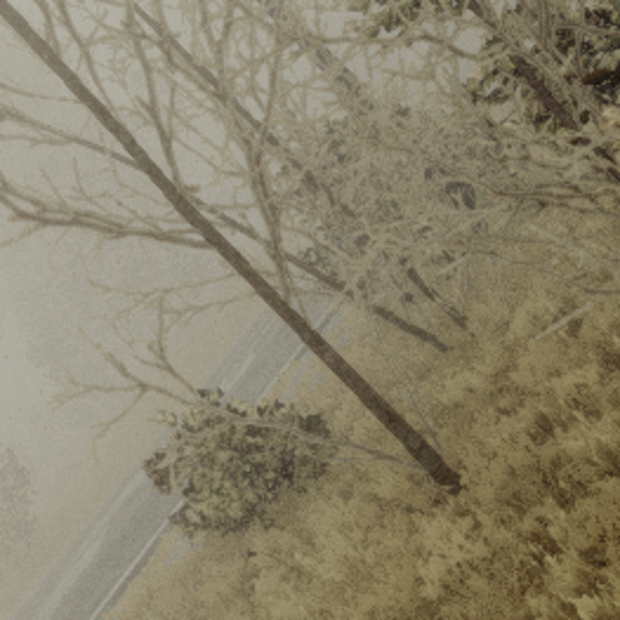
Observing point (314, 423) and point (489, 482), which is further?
point (314, 423)

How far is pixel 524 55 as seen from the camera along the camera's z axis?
18.1ft

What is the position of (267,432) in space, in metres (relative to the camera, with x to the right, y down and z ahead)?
(-0.58, 1.52, 9.30)

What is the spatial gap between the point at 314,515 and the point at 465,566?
3.10m

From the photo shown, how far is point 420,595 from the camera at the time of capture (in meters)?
6.00

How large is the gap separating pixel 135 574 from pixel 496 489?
834 centimetres

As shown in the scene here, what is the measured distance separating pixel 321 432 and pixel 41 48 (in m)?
6.24

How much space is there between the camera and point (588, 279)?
9.04 meters

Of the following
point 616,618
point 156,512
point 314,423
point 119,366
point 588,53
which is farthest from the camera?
point 156,512

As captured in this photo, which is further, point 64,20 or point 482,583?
point 64,20

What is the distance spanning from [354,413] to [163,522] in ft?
18.0

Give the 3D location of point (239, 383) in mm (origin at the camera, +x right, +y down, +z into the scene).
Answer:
(-1763, 1736, 17711)

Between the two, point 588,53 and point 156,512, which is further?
point 156,512

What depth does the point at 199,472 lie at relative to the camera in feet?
29.3

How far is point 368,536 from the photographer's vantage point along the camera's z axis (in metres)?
7.76

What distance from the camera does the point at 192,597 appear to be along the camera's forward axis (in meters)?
9.88

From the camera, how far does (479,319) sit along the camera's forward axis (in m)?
9.78

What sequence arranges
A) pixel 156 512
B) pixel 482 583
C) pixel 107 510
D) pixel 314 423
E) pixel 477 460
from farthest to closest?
pixel 107 510, pixel 156 512, pixel 314 423, pixel 477 460, pixel 482 583

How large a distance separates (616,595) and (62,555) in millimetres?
16721

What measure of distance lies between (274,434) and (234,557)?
1725 millimetres
